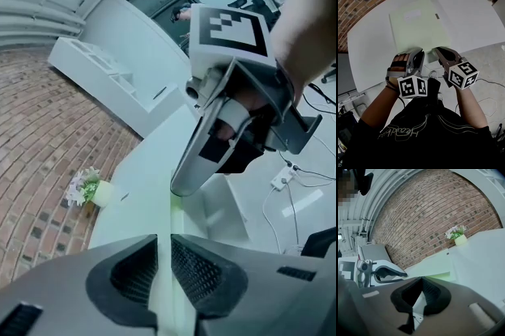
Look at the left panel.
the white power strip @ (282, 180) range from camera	62.6 centimetres
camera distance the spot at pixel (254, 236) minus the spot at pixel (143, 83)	-123.1 centimetres
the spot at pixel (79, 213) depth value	50.4 centimetres
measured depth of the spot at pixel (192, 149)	10.1 centimetres
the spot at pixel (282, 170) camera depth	65.2 centimetres
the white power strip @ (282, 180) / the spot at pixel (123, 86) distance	153.5 centimetres
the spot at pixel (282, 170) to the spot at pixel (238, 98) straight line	93.2 centimetres
